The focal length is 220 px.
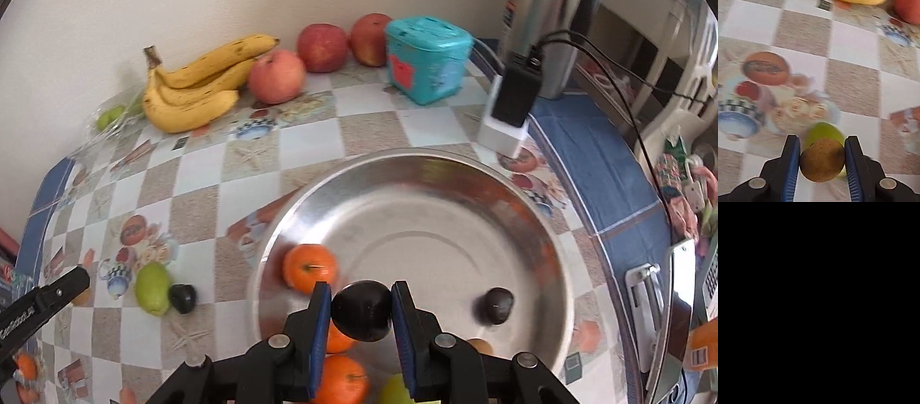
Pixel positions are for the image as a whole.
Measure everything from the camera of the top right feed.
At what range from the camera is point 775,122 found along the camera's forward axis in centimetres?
21.4

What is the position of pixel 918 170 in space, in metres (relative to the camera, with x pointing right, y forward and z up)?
(0.113, 0.228, -0.082)

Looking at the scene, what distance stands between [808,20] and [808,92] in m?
0.102

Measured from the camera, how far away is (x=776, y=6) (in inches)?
10.65

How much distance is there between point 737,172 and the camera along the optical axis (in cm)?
18.5

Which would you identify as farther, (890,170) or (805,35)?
(805,35)

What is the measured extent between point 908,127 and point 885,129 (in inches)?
1.33

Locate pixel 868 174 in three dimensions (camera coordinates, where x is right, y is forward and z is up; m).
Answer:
(0.022, 0.093, -0.033)

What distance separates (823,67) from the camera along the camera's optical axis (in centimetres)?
25.0

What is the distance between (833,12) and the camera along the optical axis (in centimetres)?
28.9

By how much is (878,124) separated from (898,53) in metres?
0.113

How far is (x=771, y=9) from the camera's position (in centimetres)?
26.6

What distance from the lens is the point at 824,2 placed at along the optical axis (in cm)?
29.5

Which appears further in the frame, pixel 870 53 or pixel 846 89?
pixel 870 53

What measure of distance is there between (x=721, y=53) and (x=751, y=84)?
5.3 cm

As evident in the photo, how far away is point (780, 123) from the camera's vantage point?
214 millimetres

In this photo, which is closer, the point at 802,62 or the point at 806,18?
the point at 802,62
